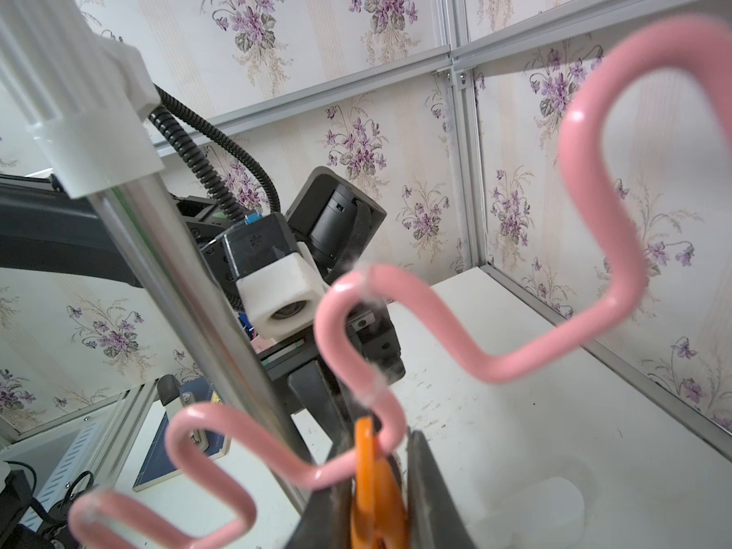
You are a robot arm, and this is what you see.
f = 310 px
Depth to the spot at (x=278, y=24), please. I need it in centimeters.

49.0

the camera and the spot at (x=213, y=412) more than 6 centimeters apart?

yes

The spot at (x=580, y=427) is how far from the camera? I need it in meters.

0.349

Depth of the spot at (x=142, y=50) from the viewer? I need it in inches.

18.5

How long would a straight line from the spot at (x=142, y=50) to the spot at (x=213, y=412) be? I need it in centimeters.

59.7

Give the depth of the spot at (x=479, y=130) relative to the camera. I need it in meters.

0.583

